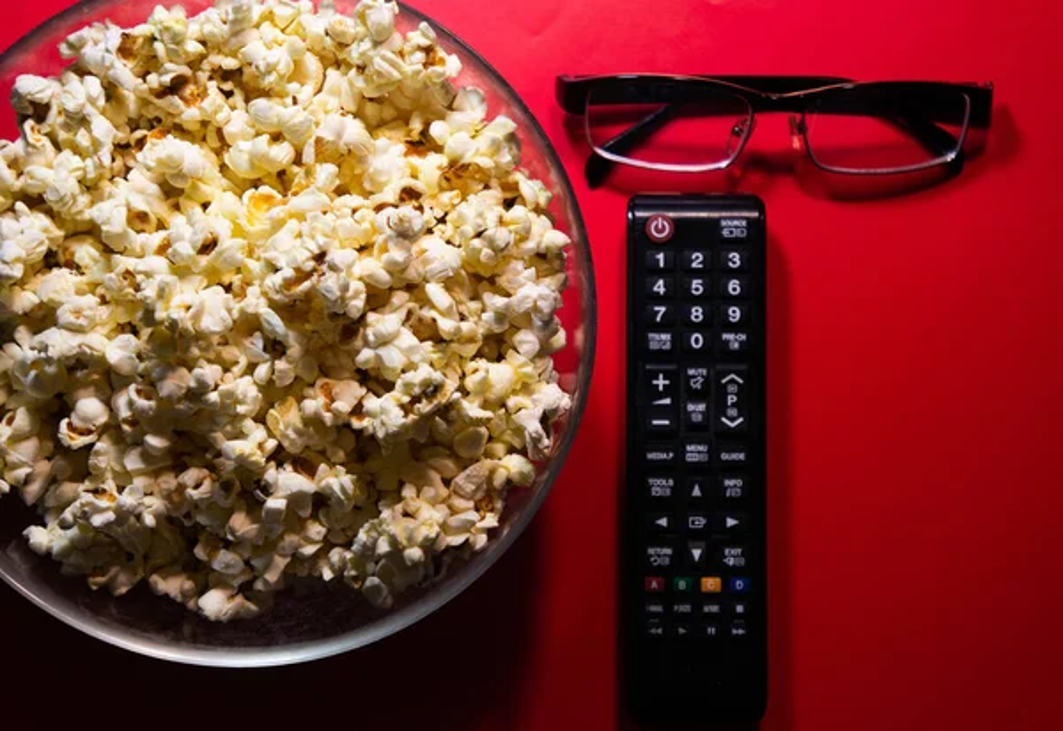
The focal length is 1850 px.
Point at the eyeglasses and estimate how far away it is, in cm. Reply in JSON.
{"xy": [812, 107], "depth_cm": 61.3}
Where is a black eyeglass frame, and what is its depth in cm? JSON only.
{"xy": [789, 103], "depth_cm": 61.0}
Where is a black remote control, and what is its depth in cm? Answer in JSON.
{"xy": [695, 461], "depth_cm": 59.7}
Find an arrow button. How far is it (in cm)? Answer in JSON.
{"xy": [730, 400], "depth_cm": 59.7}
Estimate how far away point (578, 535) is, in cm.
61.0
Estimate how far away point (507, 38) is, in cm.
61.0
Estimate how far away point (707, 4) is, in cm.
61.6
